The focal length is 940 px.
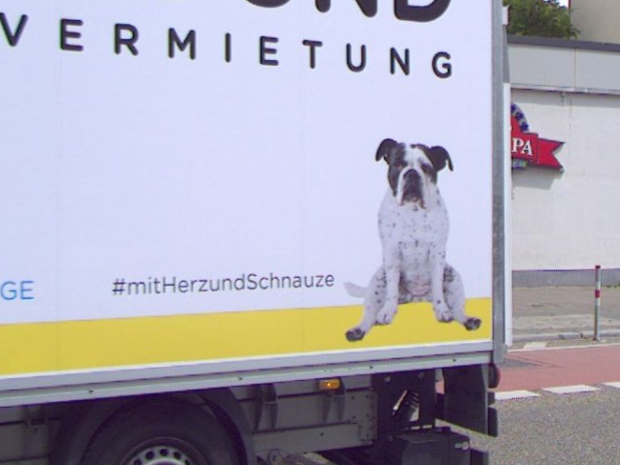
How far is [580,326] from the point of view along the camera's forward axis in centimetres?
472

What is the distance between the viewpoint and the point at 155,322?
3709mm

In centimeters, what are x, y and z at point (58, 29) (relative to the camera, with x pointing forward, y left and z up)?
(348, 94, 73)

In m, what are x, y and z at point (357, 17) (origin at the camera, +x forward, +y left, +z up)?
(4.08, -0.21, 0.90)

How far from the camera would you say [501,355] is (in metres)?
5.09

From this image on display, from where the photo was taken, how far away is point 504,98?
14.7 ft

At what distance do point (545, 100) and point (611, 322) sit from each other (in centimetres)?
885

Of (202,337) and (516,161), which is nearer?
(202,337)

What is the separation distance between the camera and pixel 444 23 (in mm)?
4325

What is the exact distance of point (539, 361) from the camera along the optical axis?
4.99m

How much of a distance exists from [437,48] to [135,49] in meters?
1.42

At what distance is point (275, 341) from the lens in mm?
3931

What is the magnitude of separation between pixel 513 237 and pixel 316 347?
3.89 ft

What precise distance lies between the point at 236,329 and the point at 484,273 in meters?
1.29

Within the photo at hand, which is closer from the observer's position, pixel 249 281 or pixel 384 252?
pixel 249 281

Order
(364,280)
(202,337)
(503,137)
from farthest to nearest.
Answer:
(503,137)
(364,280)
(202,337)

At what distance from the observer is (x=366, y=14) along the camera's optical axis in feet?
13.5

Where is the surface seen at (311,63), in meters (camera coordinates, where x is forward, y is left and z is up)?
(4.01, -0.01, 0.70)

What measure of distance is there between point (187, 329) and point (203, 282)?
7.6 inches

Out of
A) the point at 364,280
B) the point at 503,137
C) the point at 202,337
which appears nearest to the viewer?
the point at 202,337

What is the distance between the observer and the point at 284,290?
3983 mm

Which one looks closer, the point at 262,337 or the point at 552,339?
the point at 262,337

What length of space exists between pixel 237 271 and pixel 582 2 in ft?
7.27
